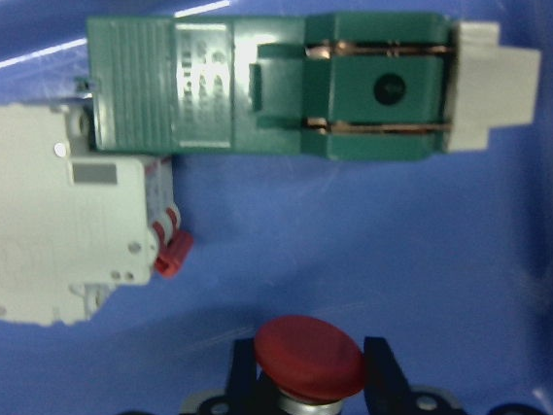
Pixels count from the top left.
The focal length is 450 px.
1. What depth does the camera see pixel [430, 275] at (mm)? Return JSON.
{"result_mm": 190}
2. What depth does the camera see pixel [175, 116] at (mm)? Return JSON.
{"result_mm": 142}
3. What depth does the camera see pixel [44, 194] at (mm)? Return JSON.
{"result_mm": 145}
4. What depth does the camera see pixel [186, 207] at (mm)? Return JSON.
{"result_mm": 183}
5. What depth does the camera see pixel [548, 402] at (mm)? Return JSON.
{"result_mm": 206}
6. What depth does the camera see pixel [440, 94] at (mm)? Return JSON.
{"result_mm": 133}
